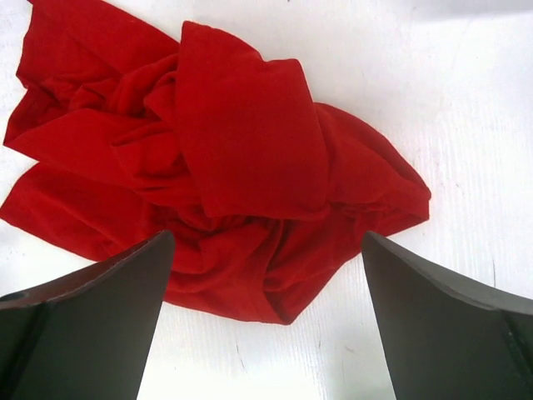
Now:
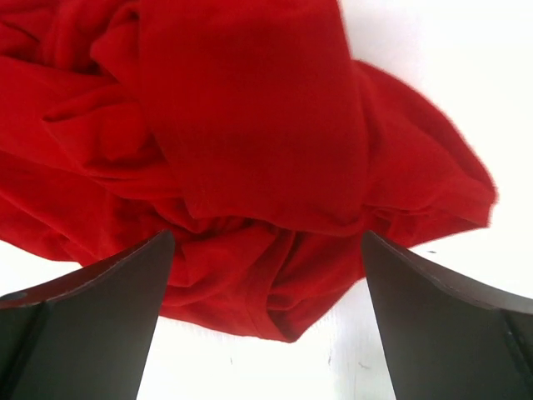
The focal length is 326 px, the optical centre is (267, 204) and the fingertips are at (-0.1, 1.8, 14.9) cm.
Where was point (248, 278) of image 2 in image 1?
[248, 265]
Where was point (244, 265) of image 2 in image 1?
[245, 254]
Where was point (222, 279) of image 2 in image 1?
[229, 266]
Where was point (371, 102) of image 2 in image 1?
[330, 129]
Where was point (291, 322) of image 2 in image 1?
[287, 306]
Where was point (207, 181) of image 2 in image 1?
[217, 187]
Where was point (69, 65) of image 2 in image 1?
[126, 112]
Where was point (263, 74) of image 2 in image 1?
[253, 113]
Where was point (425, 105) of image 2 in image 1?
[371, 131]
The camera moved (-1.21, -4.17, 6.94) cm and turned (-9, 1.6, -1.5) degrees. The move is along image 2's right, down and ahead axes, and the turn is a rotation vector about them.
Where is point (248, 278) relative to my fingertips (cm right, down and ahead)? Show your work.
Same point in image 1: (248, 265)
Lens distortion: small
With the camera's turn undone = (248, 265) rotated by (9, -1.6, 1.5) degrees = (238, 213)
Shift in y = 213 − 278 = -65 px
Pixels from centre = 213 − 204 = 9 px
Depth = (focal length × move down − pixels from centre × move ahead) ÷ shift = (326 × (-4.17) − 9 × 6.94) ÷ (-65) = (-1359.42 − 62.46) ÷ (-65) = -1421.88 ÷ (-65) = 21.9 cm
Right of the camera = (x − centre x) × depth ÷ focal length = (248 − 267) × 21.9 ÷ 326 = -1.3 cm
Down from the camera = (y − centre y) × depth ÷ focal length = (278 − 204) × 21.9 ÷ 326 = 5.0 cm
Offset = (right, down, depth) − fingertips = (-1.3, 5.0, 21.9) − (-0.1, 1.8, 14.9) = (-1.2, 3.2, 7.0) cm
Between the fingers? no
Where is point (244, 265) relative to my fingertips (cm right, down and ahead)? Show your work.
Same point in image 1: (245, 254)
Lens distortion: small
With the camera's turn undone = (245, 254) rotated by (9, -1.6, 1.5) degrees = (235, 202)
Shift in y = 202 − 265 = -63 px
Pixels from centre = 202 − 204 = -2 px
Depth = (focal length × move down − pixels from centre × move ahead) ÷ shift = (326 × (-4.17) − (-2) × 6.94) ÷ (-63) = (-1359.42 − (-13.88)) ÷ (-63) = -1345.54 ÷ (-63) = 21.4 cm
Right of the camera = (x − centre x) × depth ÷ focal length = (244 − 267) × 21.4 ÷ 326 = -1.5 cm
Down from the camera = (y − centre y) × depth ÷ focal length = (265 − 204) × 21.4 ÷ 326 = 4.0 cm
Offset = (right, down, depth) − fingertips = (-1.5, 4.0, 21.4) − (-0.1, 1.8, 14.9) = (-1.4, 2.2, 6.5) cm
Between the fingers? no
